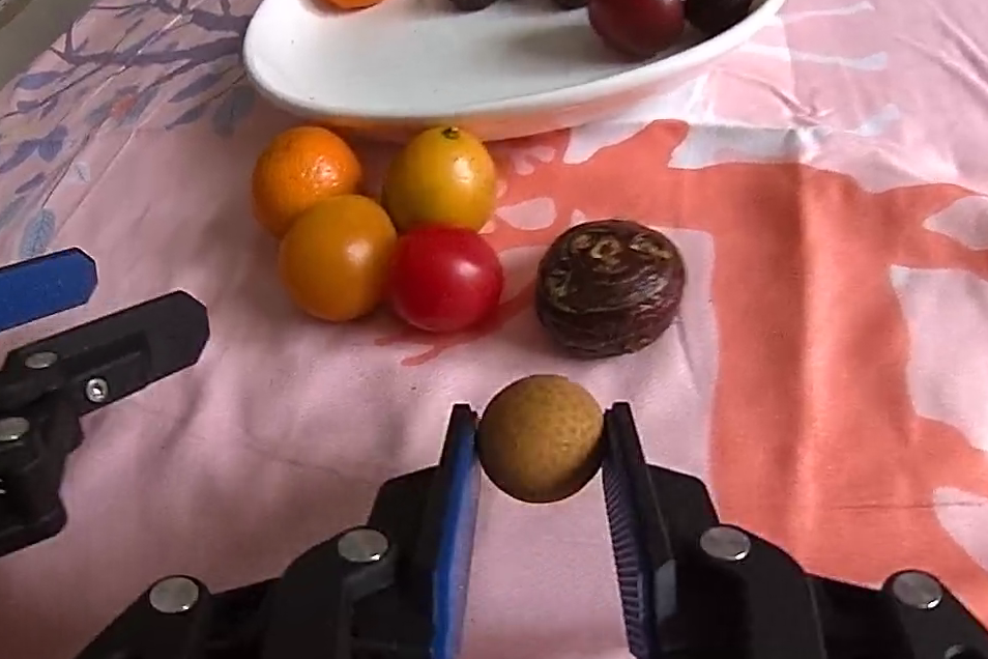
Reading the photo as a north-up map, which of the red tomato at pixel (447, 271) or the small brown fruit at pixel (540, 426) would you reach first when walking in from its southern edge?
The small brown fruit.

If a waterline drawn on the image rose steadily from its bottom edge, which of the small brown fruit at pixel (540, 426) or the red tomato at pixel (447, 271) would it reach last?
The red tomato.

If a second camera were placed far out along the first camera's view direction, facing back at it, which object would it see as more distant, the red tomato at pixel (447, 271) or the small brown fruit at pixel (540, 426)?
The small brown fruit.

